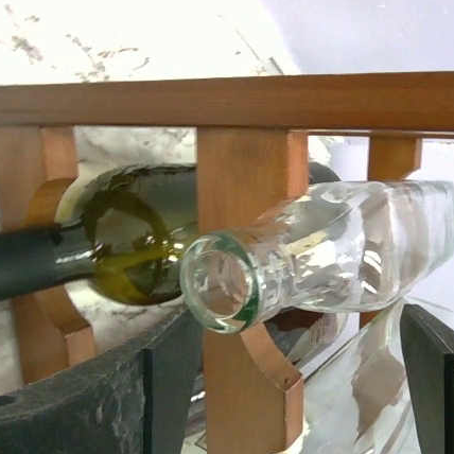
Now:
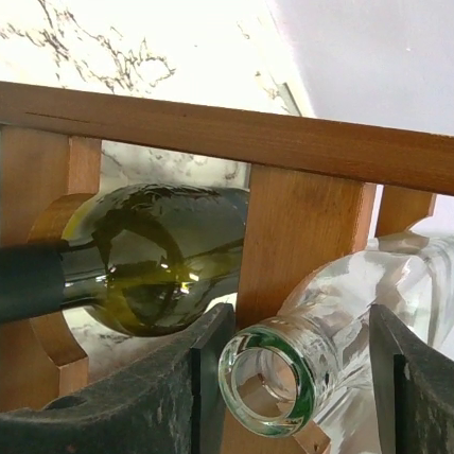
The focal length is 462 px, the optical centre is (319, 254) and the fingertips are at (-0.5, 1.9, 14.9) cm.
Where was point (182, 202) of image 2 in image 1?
[160, 178]
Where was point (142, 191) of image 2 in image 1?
[123, 172]
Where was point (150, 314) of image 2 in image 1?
[146, 284]
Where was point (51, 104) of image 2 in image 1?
[22, 100]
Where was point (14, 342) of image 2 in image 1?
[26, 318]
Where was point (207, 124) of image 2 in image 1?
[150, 97]
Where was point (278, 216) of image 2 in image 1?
[222, 173]
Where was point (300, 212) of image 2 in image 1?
[240, 166]
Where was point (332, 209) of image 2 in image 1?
[265, 159]
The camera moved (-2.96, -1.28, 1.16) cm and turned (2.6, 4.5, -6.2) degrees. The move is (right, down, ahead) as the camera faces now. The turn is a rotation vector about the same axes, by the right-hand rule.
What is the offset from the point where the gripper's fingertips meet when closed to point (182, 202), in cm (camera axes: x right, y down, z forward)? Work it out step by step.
Same point in image 1: (160, 178)
Lens distortion: small
With the camera's turn undone = (160, 178) rotated by (-2.6, -4.5, 6.2) degrees = (128, 178)
Disparity in x = 128 - 182 = -54 px
Pixels from centre = 128 - 319 = -191 px
Depth = (focal length · move right - pixels from centre · move ahead) / disparity = (462 · (-2.96) - (-191) · 1.16) / (-54) = (-1367.52 - (-221.56)) / (-54) = -1145.96 / (-54) = 21.2 cm
Right of the camera = (x - centre x) · depth / focal length = (182 - 319) · 21.2 / 462 = -6.3 cm
Down from the camera = (y - centre y) · depth / focal length = (202 - 254) · 21.2 / 462 = -2.4 cm
Offset = (right, down, depth) - fingertips = (-6.3, -2.4, 21.2) - (-0.5, 1.9, 14.9) = (-5.8, -4.3, 6.3) cm
If I closed now, would that point be between the fingertips? no
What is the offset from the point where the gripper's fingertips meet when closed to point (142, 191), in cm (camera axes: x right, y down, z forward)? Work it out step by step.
Same point in image 1: (123, 172)
Lens distortion: small
With the camera's turn undone = (123, 172) rotated by (-2.6, -4.5, 6.2) degrees = (90, 168)
Disparity in x = 90 - 142 = -52 px
Pixels from centre = 90 - 319 = -229 px
Depth = (focal length · move right - pixels from centre · move ahead) / disparity = (462 · (-2.96) - (-229) · 1.16) / (-52) = (-1367.52 - (-265.64)) / (-52) = -1101.88 / (-52) = 21.2 cm
Right of the camera = (x - centre x) · depth / focal length = (142 - 319) · 21.2 / 462 = -8.1 cm
Down from the camera = (y - centre y) · depth / focal length = (191 - 254) · 21.2 / 462 = -2.9 cm
Offset = (right, down, depth) - fingertips = (-8.1, -2.9, 21.2) - (-0.5, 1.9, 14.9) = (-7.6, -4.8, 6.3) cm
If I closed now, would that point be between the fingertips? no
